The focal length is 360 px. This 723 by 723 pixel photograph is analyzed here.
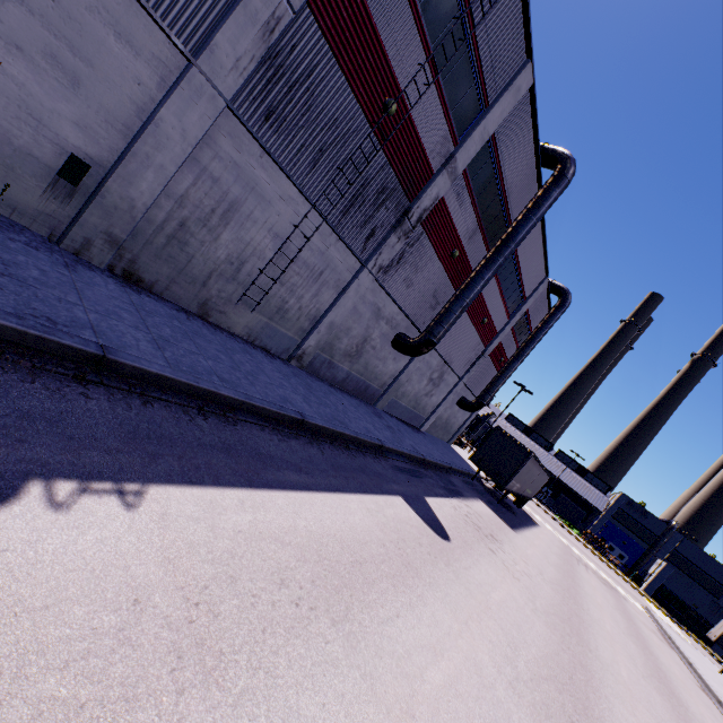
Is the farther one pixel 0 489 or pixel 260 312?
pixel 260 312

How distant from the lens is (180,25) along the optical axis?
7.37 meters

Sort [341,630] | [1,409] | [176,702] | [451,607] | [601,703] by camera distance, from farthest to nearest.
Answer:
[601,703]
[451,607]
[341,630]
[1,409]
[176,702]

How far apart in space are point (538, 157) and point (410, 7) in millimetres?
10511

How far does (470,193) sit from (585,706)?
1699 cm

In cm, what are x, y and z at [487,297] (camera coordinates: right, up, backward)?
(801, 406, -2298)

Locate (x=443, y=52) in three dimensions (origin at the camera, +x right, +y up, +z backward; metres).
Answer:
(2.63, 9.93, -11.62)

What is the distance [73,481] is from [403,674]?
4395 mm

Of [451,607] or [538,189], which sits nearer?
[451,607]

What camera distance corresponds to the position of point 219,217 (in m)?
9.94

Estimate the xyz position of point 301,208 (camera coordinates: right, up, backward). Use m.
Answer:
(-1.90, 4.80, -11.34)

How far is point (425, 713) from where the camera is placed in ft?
13.7

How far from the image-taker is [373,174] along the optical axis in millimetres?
12344

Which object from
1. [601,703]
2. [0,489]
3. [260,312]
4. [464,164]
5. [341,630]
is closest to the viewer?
[0,489]

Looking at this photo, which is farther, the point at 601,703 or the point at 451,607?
the point at 601,703

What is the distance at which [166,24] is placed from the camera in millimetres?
7238

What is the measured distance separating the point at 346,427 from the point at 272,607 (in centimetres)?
806

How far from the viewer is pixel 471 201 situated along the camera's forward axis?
54.3 feet

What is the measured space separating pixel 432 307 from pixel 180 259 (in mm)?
12986

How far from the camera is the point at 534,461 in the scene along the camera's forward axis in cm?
2300

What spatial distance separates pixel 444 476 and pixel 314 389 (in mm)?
9551

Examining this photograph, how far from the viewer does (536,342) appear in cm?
2867

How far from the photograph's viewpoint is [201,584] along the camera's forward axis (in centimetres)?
359
